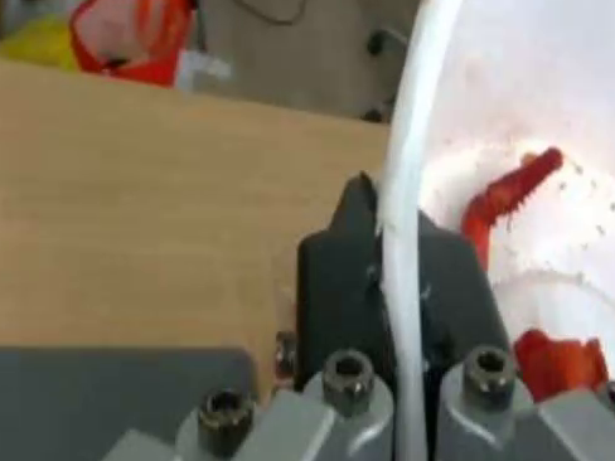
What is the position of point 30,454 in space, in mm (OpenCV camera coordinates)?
(-194, 118, 433)

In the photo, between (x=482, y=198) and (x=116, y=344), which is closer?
(x=482, y=198)

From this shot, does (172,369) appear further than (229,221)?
No

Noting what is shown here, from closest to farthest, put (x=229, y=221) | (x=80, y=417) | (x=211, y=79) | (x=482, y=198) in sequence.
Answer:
(x=482, y=198) → (x=80, y=417) → (x=229, y=221) → (x=211, y=79)

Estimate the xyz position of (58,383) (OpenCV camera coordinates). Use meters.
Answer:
(-0.186, 0.086, 0.463)

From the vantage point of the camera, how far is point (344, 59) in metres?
2.19

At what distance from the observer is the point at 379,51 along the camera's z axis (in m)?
2.24

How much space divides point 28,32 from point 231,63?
733 mm

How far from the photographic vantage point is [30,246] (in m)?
0.51

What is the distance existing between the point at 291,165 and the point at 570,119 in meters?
0.46

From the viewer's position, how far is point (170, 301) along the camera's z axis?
535 mm

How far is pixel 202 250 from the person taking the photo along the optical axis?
22.55 inches

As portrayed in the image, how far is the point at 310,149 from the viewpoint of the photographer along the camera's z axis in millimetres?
697

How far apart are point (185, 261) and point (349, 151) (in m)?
0.24

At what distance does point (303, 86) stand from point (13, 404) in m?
1.66

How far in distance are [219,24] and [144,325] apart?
63.96 inches

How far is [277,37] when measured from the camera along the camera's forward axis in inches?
82.63

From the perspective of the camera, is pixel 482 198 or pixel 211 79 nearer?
pixel 482 198

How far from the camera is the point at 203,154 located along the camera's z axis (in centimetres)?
63.1

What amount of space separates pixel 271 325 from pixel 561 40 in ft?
1.29

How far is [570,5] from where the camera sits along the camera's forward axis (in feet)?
0.64

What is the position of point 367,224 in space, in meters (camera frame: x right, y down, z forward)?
(0.013, -0.001, 0.136)

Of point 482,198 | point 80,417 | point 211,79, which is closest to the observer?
point 482,198
